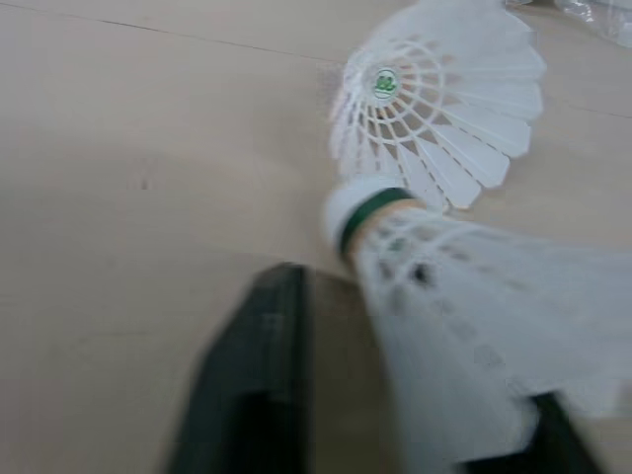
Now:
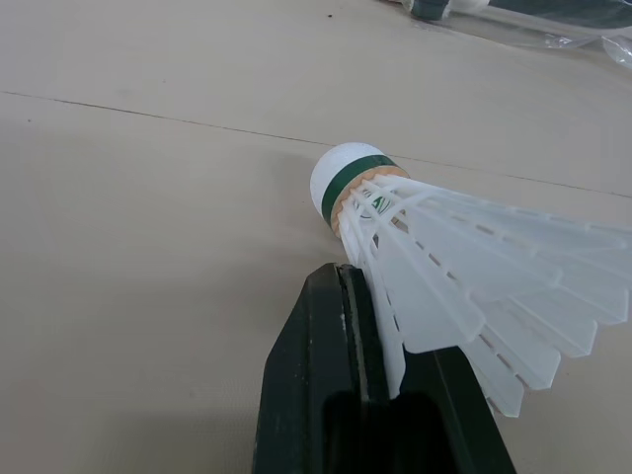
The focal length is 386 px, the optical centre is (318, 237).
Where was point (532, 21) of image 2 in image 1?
out of view
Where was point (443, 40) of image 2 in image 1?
out of view
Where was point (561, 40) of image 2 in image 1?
out of view
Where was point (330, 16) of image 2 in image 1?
out of view
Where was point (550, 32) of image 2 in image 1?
out of view
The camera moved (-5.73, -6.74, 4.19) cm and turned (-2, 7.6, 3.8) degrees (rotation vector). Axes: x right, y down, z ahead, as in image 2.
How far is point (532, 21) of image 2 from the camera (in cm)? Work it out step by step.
In image 1: out of view, so can't triangulate
Depth ~ 24.4 cm
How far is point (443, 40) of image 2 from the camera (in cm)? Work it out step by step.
In image 1: out of view, so can't triangulate
Depth ~ 23.6 cm
